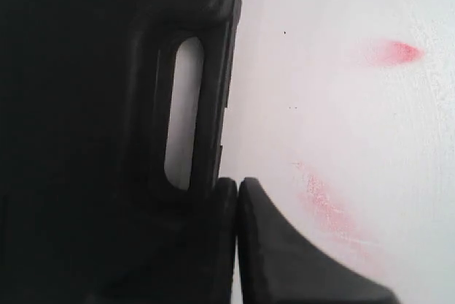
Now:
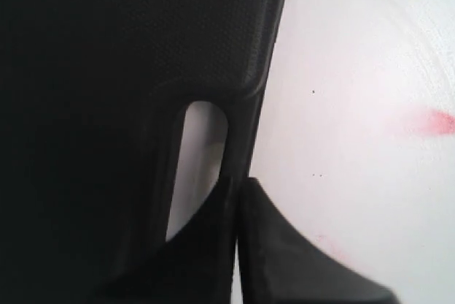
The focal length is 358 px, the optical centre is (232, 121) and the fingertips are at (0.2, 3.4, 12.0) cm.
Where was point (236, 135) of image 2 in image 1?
[209, 57]
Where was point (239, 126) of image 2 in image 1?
[211, 48]
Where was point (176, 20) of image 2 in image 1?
out of view
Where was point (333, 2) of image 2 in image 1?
out of view
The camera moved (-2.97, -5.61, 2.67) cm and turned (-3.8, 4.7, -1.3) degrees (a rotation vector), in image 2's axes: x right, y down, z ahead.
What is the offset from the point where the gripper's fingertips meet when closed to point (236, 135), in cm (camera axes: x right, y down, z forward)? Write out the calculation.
Match in image 1: (209, 57)
Lens distortion: small
Without the rotation = (209, 57) rotated by (3.8, -4.7, 1.3) degrees = (181, 31)
Disparity in y = 31 - 135 = -104 px
Pixels from centre = 31 - 121 = -90 px
Depth = (focal length * move down - pixels from centre * move ahead) / disparity = (358 * (-5.61) - (-90) * 2.67) / (-104) = (-2008.38 - (-240.3)) / (-104) = -1768.08 / (-104) = 17.0 cm
Right of the camera = (x - centre x) * depth / focal length = (236 - 232) * 17.0 / 358 = 0.2 cm
Down from the camera = (y - centre y) * depth / focal length = (135 - 121) * 17.0 / 358 = 0.7 cm
From the fingertips = (right, down, depth) - fingertips = (0.2, 0.7, 17.0) - (0.2, 3.4, 12.0) = (0.0, -2.7, 5.0) cm
Would closing now pinch that exact spot? no
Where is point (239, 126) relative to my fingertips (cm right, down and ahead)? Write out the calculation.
Match in image 1: (211, 48)
Lens distortion: small
Without the rotation = (211, 48) rotated by (3.8, -4.7, 1.3) degrees = (183, 21)
Disparity in y = 21 - 126 = -105 px
Pixels from centre = 21 - 121 = -100 px
Depth = (focal length * move down - pixels from centre * move ahead) / disparity = (358 * (-5.61) - (-100) * 2.67) / (-105) = (-2008.38 - (-267)) / (-105) = -1741.38 / (-105) = 16.6 cm
Right of the camera = (x - centre x) * depth / focal length = (239 - 232) * 16.6 / 358 = 0.3 cm
Down from the camera = (y - centre y) * depth / focal length = (126 - 121) * 16.6 / 358 = 0.2 cm
From the fingertips = (right, down, depth) - fingertips = (0.3, 0.2, 16.6) - (0.2, 3.4, 12.0) = (0.1, -3.2, 4.6) cm
Would closing now pinch that exact spot? no
